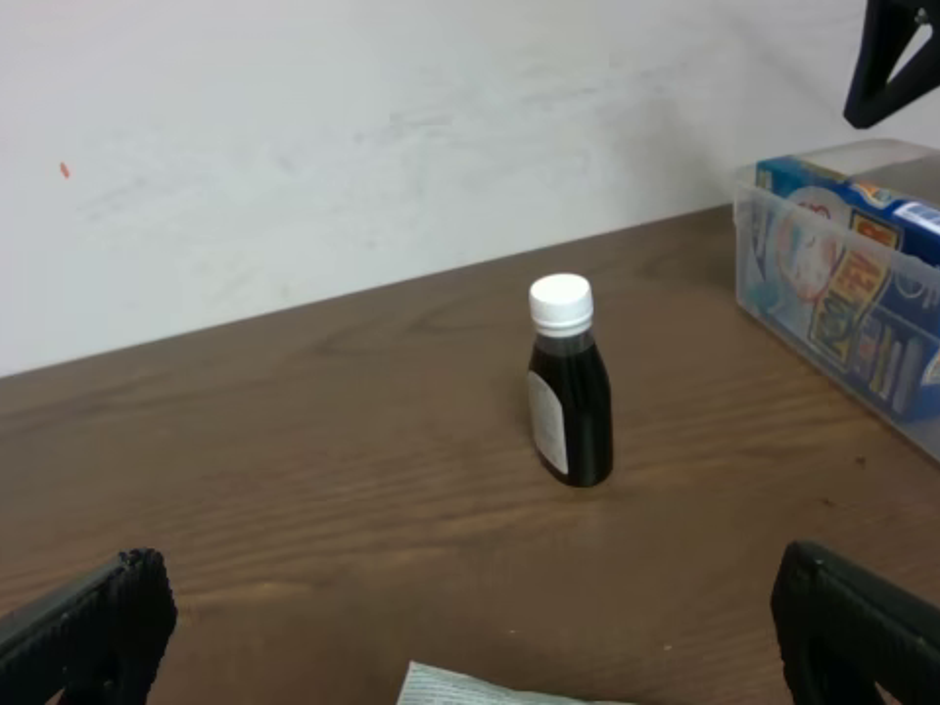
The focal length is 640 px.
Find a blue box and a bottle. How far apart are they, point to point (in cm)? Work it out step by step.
Blue box: pixel (890, 331), depth ~ 32.7 cm
Bottle: pixel (566, 380), depth ~ 31.4 cm
Offset across the image ~ 17.3 cm
Depth offset = 32.7 - 31.4 = 1.3 cm
Straight-line distance = sqrt(offset across the image**2 + depth offset**2) = sqrt(17.3**2 + 1.3**2) = 17.3 cm
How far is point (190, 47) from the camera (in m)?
0.495
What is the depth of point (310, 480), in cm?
38.9
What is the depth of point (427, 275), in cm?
62.6
